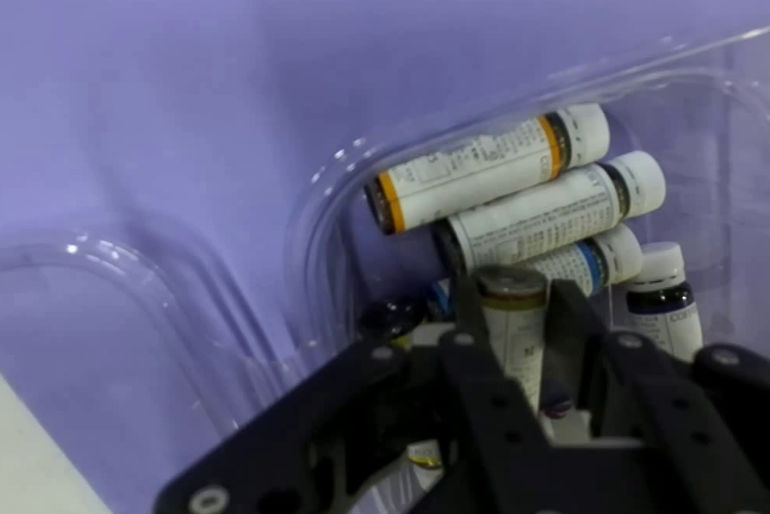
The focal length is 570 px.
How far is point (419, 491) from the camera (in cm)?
23.5
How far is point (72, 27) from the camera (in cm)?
15.4
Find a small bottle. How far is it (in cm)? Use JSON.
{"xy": [660, 291], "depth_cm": 21.2}
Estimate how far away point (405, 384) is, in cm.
11.8
